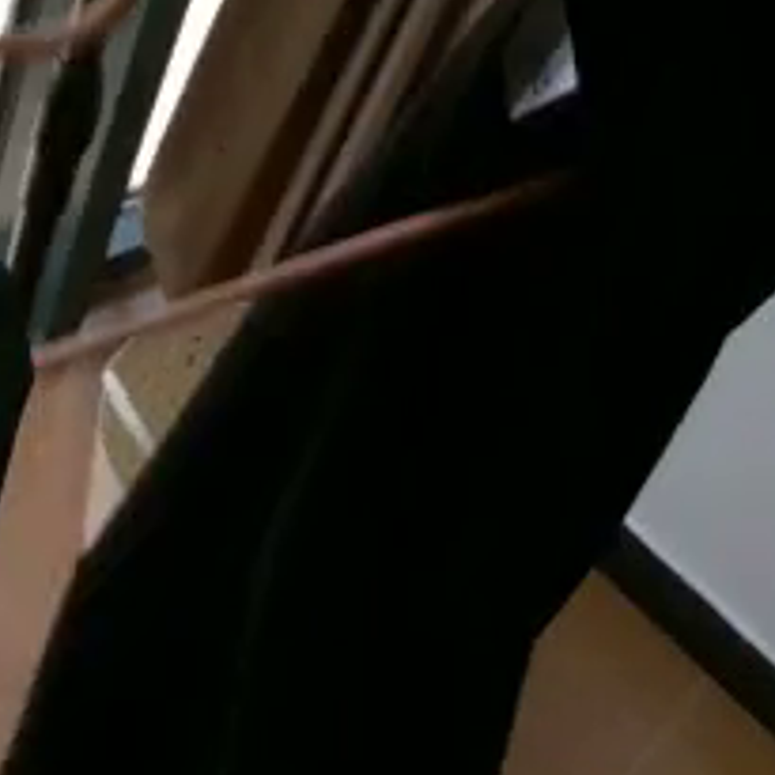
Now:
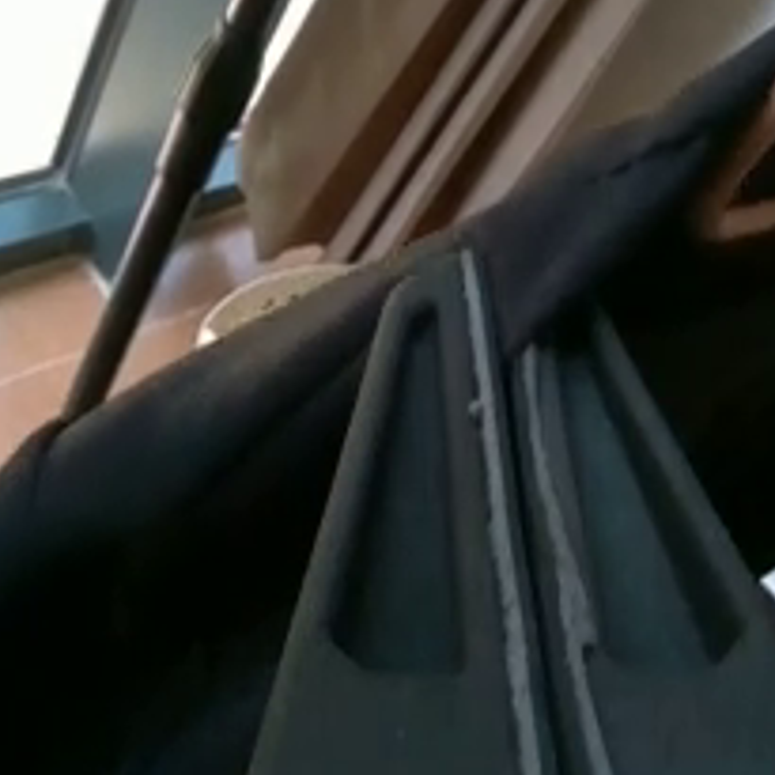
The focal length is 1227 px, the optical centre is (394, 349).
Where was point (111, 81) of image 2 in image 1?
[5, 164]
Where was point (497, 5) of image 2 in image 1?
[366, 48]
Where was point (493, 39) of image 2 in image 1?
[367, 80]
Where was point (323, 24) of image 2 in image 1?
[204, 88]
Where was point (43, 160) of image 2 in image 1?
out of view
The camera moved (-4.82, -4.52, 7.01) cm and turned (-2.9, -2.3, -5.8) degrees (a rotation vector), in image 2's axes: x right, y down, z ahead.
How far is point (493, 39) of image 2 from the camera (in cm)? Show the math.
In image 1: (367, 80)
Lens distortion: small
With the camera's turn undone = (367, 80) rotated by (2.9, 2.3, 5.8) degrees = (447, 15)
Parallax in x = 447 - 493 = -46 px
Pixels from centre = 447 - 394 = 53 px
Depth = (focal length · move right - pixels from centre · move ahead) / parallax = (1227 · (-4.82) - 53 · 7.01) / (-46) = (-5914.14 - 371.53) / (-46) = -6285.67 / (-46) = 136.6 cm
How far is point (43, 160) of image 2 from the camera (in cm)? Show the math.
In image 1: out of view, so can't triangulate
Estimated depth ≈ 161.9 cm
